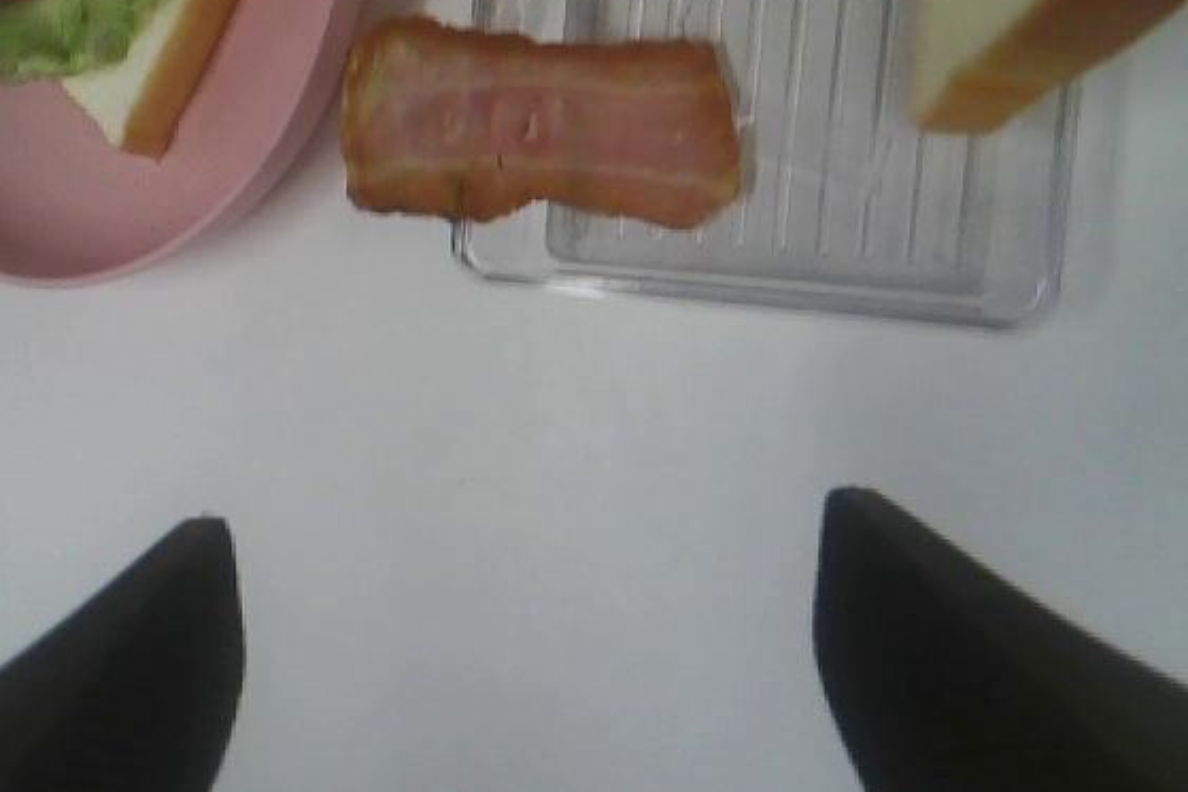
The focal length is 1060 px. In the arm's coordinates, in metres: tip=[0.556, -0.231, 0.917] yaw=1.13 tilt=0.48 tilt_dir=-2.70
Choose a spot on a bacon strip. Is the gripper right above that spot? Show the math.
Bacon strip: at (468, 124)
Where the gripper would land: (737, 381)
Gap right in the image ~ -0.054 m
Gap up in the image ~ 0.064 m
Image right, in the arm's axes = (cos(yaw), sin(yaw)) = (cos(1.13), sin(1.13)) = (0.427, 0.904)
Image up, in the arm's axes = (-sin(yaw), cos(yaw)) = (-0.904, 0.427)
Move = gap right * image right + gap up * image up = -0.054 * (0.427, 0.904) + 0.064 * (-0.904, 0.427) = (-0.081, -0.021) m
New position = tip + move = (0.556, -0.231) + (-0.081, -0.021) = (0.475, -0.252) m
Length of the move = sqrt((-0.081)**2 + (-0.021)**2) = 0.084 m
Lined up (within 0.02 m)? 0.084 >= 0.02, so no
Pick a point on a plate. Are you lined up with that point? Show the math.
Plate: at (1, 170)
Where the gripper would land: (737, 381)
Gap right in the image ~ -0.249 m
Gap up in the image ~ 0.058 m
Image right, in the arm's axes = (cos(yaw), sin(yaw)) = (cos(1.13), sin(1.13)) = (0.427, 0.904)
Image up, in the arm's axes = (-sin(yaw), cos(yaw)) = (-0.904, 0.427)
Move = gap right * image right + gap up * image up = -0.249 * (0.427, 0.904) + 0.058 * (-0.904, 0.427) = (-0.159, -0.200) m
New position = tip + move = (0.556, -0.231) + (-0.159, -0.200) = (0.397, -0.431) m
Length of the move = sqrt((-0.159)**2 + (-0.200)**2) = 0.256 m
Lined up (within 0.02 m)? 0.256 >= 0.02, so no
